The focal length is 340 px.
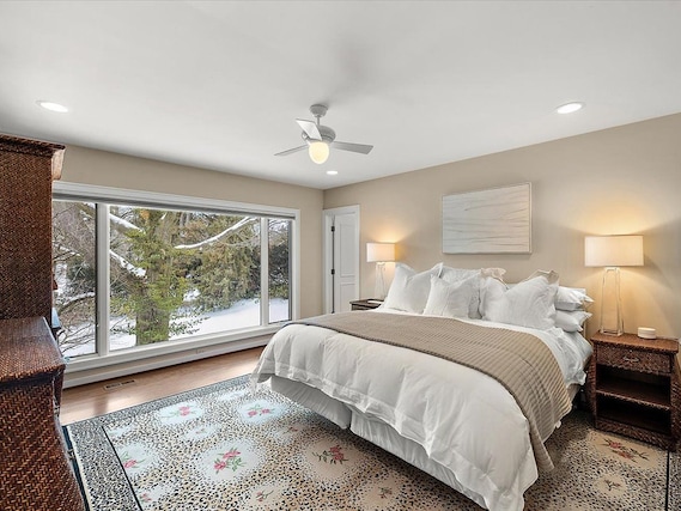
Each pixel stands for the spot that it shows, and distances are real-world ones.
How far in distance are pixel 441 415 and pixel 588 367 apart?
71.3 inches

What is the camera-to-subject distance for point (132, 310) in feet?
13.3

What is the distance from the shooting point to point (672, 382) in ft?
7.33

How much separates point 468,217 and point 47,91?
3.82 metres

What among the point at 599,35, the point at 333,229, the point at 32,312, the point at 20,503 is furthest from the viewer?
the point at 333,229

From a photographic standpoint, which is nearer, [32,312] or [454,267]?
[32,312]

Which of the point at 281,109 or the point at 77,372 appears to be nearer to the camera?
the point at 281,109

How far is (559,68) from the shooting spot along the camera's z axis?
6.53 ft

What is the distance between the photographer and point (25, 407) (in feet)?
2.19

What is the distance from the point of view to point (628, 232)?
110 inches

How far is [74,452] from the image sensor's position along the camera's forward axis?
2.36 m

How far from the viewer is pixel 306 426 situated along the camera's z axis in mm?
2657

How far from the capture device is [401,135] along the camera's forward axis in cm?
317

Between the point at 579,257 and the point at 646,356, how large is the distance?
40.1 inches

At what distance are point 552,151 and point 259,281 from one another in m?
4.05

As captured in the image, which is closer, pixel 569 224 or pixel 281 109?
pixel 281 109

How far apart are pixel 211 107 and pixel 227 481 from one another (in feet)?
8.33

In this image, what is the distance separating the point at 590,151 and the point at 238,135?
325cm

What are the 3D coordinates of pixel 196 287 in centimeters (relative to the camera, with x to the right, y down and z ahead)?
(-187, 42, 455)

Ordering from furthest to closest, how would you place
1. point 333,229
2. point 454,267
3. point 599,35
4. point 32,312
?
1. point 333,229
2. point 454,267
3. point 599,35
4. point 32,312

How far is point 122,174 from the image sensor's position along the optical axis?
382 cm

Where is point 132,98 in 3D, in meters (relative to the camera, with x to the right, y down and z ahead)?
(-1.47, -1.11, 2.48)

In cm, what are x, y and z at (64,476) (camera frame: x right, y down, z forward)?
(-55, 44, 70)
